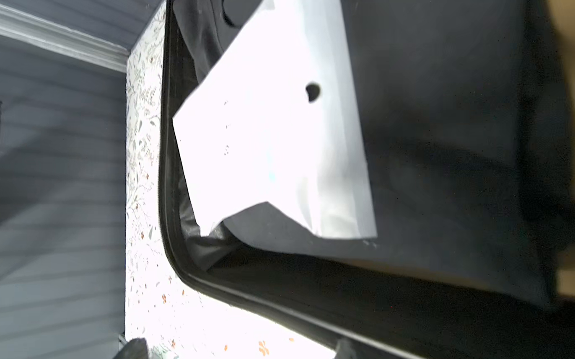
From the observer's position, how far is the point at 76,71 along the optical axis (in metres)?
0.689

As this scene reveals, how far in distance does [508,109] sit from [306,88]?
69 mm

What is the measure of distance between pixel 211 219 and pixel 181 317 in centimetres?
31.5

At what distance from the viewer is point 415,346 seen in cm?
12.7

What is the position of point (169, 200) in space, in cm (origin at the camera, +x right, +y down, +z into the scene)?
(-12.7, 2.1, 28.3)

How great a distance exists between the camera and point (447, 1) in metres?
0.110

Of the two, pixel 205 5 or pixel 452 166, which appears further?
pixel 205 5

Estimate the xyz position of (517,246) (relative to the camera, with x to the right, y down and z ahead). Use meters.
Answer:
(0.073, 0.021, 0.104)

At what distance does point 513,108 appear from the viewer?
0.348 feet

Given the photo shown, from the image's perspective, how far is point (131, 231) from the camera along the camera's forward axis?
0.650 metres

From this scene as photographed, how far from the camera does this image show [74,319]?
1.968 ft

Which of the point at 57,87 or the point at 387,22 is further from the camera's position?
the point at 57,87

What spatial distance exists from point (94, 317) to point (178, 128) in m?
0.681

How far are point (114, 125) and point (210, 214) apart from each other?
692 mm

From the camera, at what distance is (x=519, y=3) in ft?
0.333

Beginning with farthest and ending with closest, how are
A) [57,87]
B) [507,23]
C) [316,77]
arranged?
[57,87] → [316,77] → [507,23]

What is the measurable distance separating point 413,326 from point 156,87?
619 millimetres

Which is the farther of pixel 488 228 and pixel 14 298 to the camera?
pixel 14 298

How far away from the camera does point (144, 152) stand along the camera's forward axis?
0.611m

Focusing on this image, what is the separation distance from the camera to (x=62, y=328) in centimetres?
57.9

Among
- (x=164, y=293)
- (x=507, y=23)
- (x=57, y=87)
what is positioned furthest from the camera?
(x=57, y=87)

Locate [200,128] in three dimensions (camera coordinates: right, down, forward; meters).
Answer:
(-0.064, -0.034, 0.200)

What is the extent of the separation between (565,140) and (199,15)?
9.86 inches
